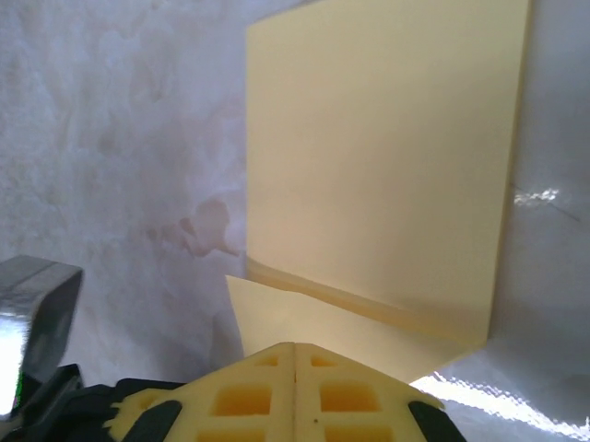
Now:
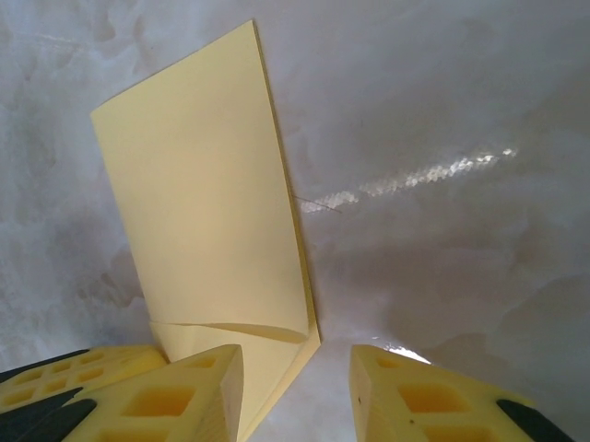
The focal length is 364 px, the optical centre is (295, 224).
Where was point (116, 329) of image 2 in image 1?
[182, 276]
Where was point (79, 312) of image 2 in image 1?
[144, 252]
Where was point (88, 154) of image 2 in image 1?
[202, 93]
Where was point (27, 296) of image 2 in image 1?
[89, 225]
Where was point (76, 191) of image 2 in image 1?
[176, 129]
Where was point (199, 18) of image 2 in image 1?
out of view
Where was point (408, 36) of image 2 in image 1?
out of view
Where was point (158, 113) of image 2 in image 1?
[303, 62]
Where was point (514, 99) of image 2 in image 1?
out of view
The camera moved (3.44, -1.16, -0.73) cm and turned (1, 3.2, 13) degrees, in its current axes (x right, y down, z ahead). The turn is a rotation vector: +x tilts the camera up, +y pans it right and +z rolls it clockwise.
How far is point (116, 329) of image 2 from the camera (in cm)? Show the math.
In image 1: (182, 276)
Lens distortion: small
Corrected for the turn = (182, 276) rotated by (-1, -3.2, -13) degrees = (175, 310)
Parallax in x = 175 - 116 = 59 px
Pixels from centre = 175 - 295 = -120 px
Depth = (focal length * move right - pixels from centre * move ahead) / parallax = (364 * 3.44 - (-120) * (-0.73)) / 59 = (1252.16 - 87.6) / 59 = 1164.56 / 59 = 19.7 cm
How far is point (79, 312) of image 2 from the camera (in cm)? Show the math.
In image 1: (144, 252)
Lens distortion: small
Corrected for the turn = (144, 252) rotated by (-1, -3.2, -13) degrees = (131, 296)
Parallax in x = 131 - 79 = 52 px
Pixels from centre = 131 - 295 = -164 px
Depth = (focal length * move right - pixels from centre * move ahead) / parallax = (364 * 3.44 - (-164) * (-0.73)) / 52 = (1252.16 - 119.72) / 52 = 1132.44 / 52 = 21.8 cm
